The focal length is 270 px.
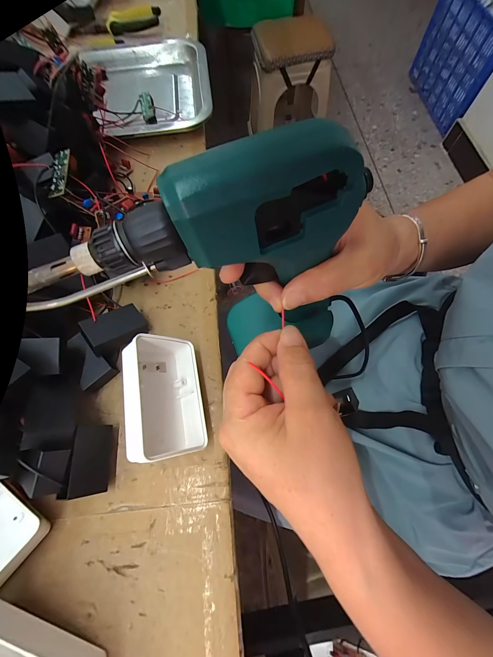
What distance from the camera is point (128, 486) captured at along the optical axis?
0.210 m

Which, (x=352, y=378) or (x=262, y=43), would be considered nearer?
(x=352, y=378)

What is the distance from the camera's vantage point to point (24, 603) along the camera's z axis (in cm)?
18.1

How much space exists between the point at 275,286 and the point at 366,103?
2095 millimetres

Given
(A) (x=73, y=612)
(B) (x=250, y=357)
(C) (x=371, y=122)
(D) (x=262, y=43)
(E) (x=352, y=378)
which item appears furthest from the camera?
(C) (x=371, y=122)

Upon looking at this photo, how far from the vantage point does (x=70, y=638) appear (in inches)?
6.63

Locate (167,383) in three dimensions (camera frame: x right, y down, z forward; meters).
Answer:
(-0.068, 0.048, 0.228)

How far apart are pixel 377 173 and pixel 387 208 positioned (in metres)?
0.259

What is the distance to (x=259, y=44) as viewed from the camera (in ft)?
3.186

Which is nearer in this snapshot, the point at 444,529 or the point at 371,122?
the point at 444,529

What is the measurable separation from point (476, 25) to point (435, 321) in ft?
6.224

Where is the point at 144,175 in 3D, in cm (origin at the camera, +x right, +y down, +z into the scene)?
(-12.8, -19.3, 33.3)

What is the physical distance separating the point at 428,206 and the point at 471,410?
0.189 m

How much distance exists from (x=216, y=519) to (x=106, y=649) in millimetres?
100

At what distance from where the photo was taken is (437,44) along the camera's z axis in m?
1.465

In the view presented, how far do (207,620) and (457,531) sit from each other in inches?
10.33

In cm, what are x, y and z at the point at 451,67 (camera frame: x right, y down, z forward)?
(106.4, -135.5, 137.6)

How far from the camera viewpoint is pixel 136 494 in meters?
0.207

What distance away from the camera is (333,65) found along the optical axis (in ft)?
5.260

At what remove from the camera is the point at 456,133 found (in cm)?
140.8

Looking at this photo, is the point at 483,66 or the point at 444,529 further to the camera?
the point at 483,66

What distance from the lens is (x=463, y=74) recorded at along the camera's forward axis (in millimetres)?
1277

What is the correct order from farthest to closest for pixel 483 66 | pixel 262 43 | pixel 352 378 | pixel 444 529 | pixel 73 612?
pixel 483 66 → pixel 262 43 → pixel 352 378 → pixel 444 529 → pixel 73 612
